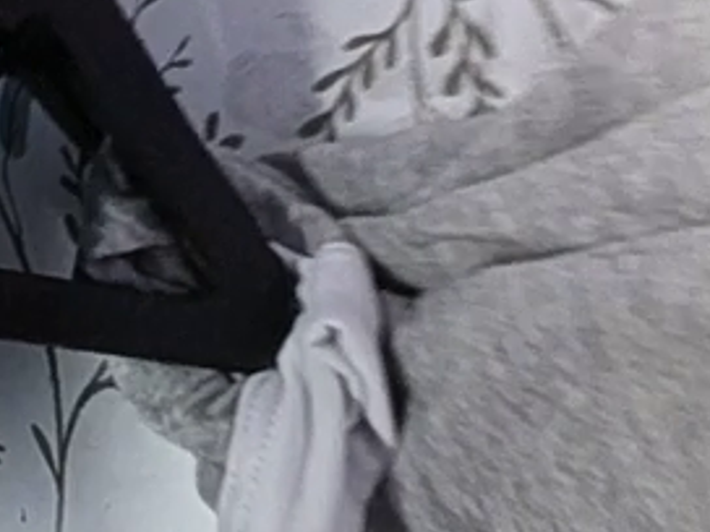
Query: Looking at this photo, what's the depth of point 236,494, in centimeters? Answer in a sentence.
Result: From where the picture was taken, point 236,494 is about 13.8 cm away.
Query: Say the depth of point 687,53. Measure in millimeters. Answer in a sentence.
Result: Looking through the camera, point 687,53 is about 138 mm away.
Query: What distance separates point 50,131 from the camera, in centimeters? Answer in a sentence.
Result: Along the camera's viewing axis, point 50,131 is 16.6 cm out.
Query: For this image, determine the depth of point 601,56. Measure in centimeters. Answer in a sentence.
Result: Point 601,56 has a depth from the camera of 14.3 cm.
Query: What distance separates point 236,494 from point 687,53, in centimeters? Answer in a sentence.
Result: Measured point to point, point 236,494 and point 687,53 are 10.3 cm apart.
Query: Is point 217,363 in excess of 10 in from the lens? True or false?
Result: False.
